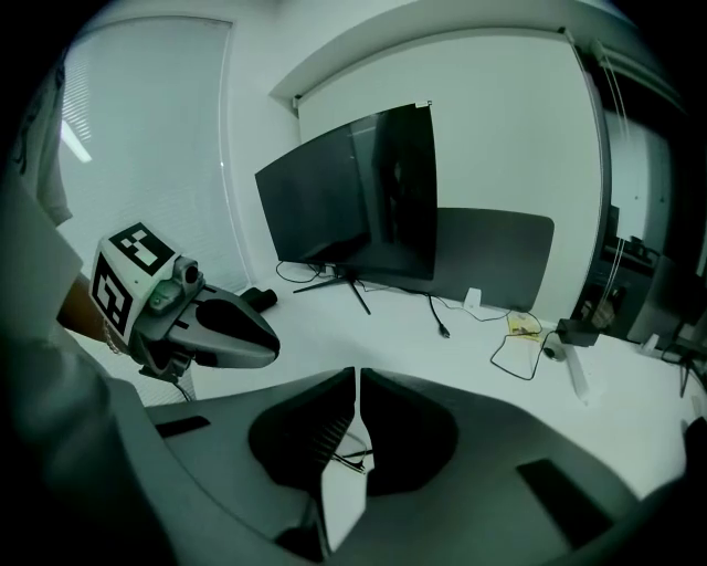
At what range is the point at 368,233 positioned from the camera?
0.413 metres

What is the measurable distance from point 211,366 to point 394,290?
0.516m

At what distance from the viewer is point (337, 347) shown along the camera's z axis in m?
0.356

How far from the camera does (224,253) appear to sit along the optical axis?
2.366 feet

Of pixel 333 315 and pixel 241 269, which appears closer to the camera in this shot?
pixel 333 315

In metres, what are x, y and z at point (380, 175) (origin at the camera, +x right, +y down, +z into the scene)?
(0.053, -0.238, 0.323)

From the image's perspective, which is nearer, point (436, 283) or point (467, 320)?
point (467, 320)

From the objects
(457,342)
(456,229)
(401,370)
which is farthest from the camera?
(456,229)

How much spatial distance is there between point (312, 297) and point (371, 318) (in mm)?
244

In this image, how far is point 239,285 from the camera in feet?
2.667

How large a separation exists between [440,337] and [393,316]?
130 mm

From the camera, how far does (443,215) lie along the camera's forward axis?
14.35 inches

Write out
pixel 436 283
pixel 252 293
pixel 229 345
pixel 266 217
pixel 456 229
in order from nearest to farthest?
1. pixel 229 345
2. pixel 456 229
3. pixel 436 283
4. pixel 252 293
5. pixel 266 217

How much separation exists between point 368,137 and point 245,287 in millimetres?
903

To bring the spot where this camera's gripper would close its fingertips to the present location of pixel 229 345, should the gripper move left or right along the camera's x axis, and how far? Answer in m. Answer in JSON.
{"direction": "left", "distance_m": 0.107}

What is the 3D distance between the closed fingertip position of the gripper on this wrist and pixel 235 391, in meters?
0.318

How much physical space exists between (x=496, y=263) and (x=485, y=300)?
0.352 feet

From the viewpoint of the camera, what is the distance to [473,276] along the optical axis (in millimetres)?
385

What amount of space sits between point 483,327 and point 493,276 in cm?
12.9

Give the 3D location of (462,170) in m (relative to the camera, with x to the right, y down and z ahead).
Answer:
(0.367, -0.396, 0.456)

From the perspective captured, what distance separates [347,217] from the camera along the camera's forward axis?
42.3cm

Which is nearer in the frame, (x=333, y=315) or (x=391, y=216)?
(x=391, y=216)

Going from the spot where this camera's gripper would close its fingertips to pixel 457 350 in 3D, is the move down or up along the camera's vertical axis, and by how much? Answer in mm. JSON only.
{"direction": "down", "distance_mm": 81}

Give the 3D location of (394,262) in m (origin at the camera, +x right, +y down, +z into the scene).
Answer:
(0.098, -0.057, 0.412)

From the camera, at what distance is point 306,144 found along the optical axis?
368mm

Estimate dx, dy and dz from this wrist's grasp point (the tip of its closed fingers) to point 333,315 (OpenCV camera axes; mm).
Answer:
(-58, 32, 361)

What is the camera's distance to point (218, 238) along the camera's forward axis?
2.229ft
